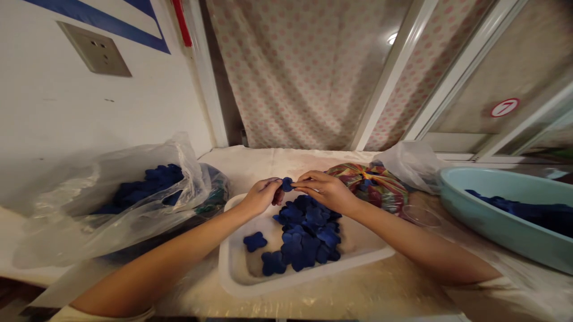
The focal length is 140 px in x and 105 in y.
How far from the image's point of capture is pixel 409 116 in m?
0.824

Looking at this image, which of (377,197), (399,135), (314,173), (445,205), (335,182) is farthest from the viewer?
(399,135)

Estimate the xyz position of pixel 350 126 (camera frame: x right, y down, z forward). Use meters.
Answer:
(0.415, -0.274, 0.840)

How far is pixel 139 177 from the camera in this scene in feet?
1.218

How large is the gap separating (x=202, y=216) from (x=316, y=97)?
2.690 ft

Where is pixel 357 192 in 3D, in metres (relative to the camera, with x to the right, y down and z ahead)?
(0.201, 0.109, 0.366)

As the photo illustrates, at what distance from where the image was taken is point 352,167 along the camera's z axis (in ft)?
1.436

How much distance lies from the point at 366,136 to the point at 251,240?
80.6cm

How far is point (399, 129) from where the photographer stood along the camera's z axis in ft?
2.860

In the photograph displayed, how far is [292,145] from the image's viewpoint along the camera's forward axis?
92.7 cm

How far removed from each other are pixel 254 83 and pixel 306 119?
0.371 meters

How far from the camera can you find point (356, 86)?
68.3cm

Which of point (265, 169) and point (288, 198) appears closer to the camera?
point (288, 198)

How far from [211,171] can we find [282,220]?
0.846 feet

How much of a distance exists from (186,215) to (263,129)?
703mm

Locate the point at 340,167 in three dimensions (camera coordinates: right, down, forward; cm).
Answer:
(18.8, 2.7, 43.9)

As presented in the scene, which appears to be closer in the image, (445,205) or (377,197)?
(377,197)

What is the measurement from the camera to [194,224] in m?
0.265

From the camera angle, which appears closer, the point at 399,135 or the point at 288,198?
the point at 288,198

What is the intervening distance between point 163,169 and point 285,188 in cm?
36.1

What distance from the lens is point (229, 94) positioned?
72.9 centimetres

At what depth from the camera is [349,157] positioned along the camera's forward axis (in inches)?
28.46

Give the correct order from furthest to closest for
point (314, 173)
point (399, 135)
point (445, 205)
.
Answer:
point (399, 135) → point (445, 205) → point (314, 173)
